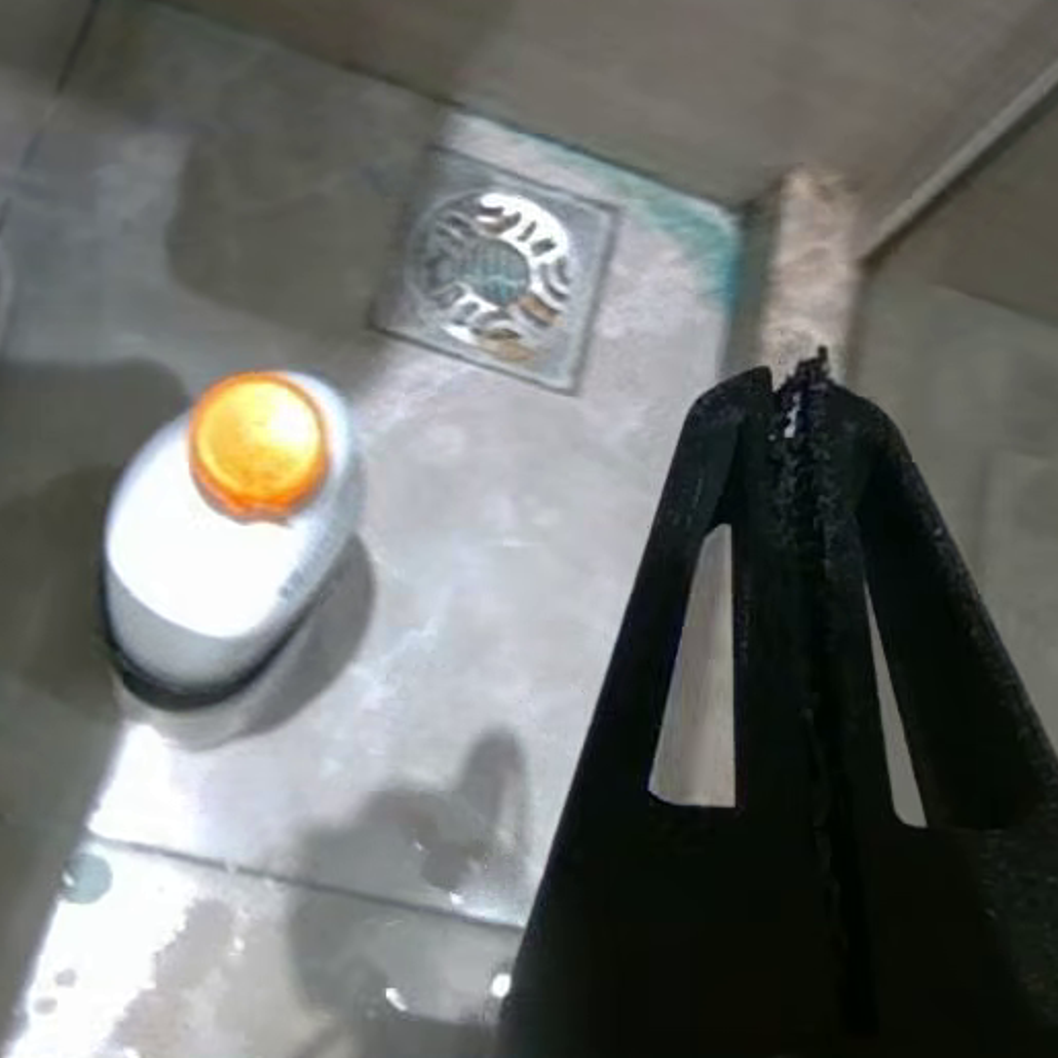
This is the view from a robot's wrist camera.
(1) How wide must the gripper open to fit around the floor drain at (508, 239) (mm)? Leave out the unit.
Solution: 96
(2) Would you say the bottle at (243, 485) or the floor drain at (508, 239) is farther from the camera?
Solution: floor drain
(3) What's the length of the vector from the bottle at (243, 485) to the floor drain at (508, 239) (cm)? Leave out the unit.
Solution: 37.9
